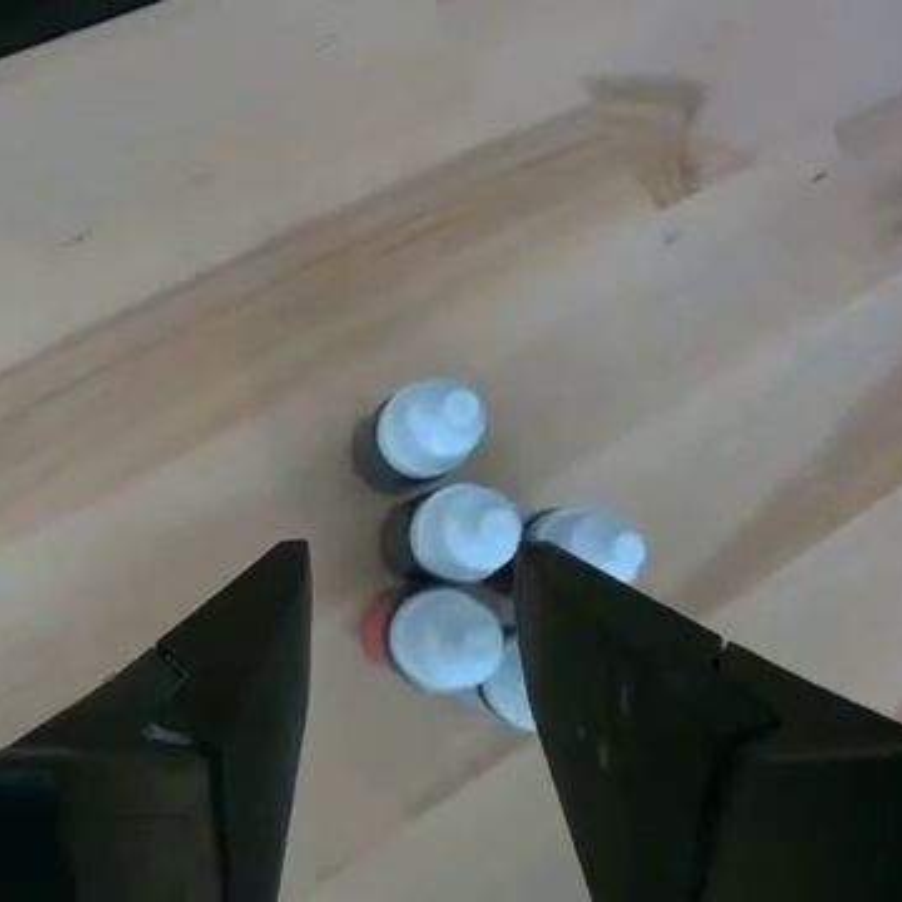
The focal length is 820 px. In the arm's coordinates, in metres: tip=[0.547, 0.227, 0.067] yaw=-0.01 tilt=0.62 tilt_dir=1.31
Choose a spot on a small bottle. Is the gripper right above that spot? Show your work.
Small bottle: pixel (432, 627)
Spot straight below the gripper: (343, 608)
Error right in the picture ≈ 0.009 m
Error up in the picture ≈ -0.004 m
Picture right, in the arm's axes = (cos(yaw), sin(yaw)) = (cos(-0.01), sin(-0.01)) = (1.000, -0.010)
Picture up, in the arm's axes = (-sin(yaw), cos(yaw)) = (0.010, 1.000)
Move = error right * picture right + error up * picture up = 0.009 * (1.000, -0.010) + (-0.004) * (0.010, 1.000) = (0.009, -0.004) m
Target = tip + move = (0.547, 0.227) + (0.009, -0.004) = (0.556, 0.223) m
Distance to move = sqrt(0.009^2 + (-0.004)^2) = 0.010 m
Lined up (within 0.02 m)? 0.010 < 0.02, so yes
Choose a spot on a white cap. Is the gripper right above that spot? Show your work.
White cap: pixel (432, 417)
Spot straight below the gripper: (343, 608)
Error right in the picture ≈ 0.008 m
Error up in the picture ≈ 0.030 m
Picture right, in the arm's axes = (cos(yaw), sin(yaw)) = (cos(-0.01), sin(-0.01)) = (1.000, -0.010)
Picture up, in the arm's axes = (-sin(yaw), cos(yaw)) = (0.010, 1.000)
Move = error right * picture right + error up * picture up = 0.008 * (1.000, -0.010) + 0.030 * (0.010, 1.000) = (0.008, 0.030) m
Target = tip + move = (0.547, 0.227) + (0.008, 0.030) = (0.555, 0.257) m
Distance to move = sqrt(0.008^2 + 0.030^2) = 0.031 m
Lined up (within 0.02 m)? 0.031 >= 0.02, so no
